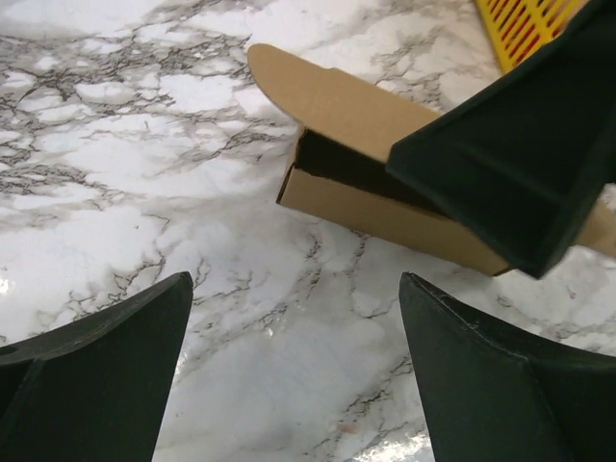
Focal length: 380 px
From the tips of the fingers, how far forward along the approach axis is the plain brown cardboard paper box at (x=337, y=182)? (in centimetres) Roughly 9.2 cm.
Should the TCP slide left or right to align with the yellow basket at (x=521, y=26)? Right.
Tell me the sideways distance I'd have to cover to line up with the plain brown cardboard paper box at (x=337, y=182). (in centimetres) 2.3 cm to the right.
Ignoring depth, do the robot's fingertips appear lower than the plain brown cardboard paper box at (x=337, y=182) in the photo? Yes.
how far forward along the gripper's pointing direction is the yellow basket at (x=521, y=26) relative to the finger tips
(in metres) Roughly 0.328 m.
